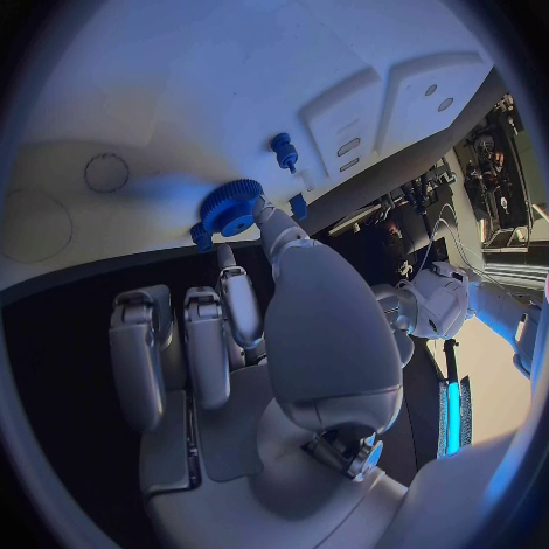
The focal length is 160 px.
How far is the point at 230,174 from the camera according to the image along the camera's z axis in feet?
0.339

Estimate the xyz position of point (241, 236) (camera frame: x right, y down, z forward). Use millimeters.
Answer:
(-53, -49, 247)

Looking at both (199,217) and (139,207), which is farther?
(199,217)

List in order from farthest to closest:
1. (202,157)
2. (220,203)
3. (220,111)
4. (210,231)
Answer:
(210,231)
(220,203)
(202,157)
(220,111)

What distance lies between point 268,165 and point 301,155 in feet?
0.099

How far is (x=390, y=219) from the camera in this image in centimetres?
159.5

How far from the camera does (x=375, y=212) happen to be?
1.354m

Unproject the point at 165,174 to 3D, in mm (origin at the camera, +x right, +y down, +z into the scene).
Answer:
(-62, -46, 71)

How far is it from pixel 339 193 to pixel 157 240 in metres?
0.285

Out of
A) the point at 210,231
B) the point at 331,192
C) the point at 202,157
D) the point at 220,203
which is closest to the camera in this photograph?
the point at 202,157

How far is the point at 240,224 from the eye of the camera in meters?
0.140

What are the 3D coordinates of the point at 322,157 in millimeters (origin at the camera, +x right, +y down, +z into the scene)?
(41, -79, 116)

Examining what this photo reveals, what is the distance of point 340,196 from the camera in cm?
28.8

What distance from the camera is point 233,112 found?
5.9 cm

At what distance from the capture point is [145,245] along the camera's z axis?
119 mm

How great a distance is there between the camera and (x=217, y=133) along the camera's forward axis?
2.63 inches

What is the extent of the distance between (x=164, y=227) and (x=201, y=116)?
9.1 centimetres

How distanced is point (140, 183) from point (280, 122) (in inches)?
3.39

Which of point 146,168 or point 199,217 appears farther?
point 199,217

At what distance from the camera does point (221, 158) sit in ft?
0.277

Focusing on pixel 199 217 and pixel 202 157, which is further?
pixel 199 217

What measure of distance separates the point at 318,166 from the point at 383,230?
84.48 inches

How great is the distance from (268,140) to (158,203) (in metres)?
0.082
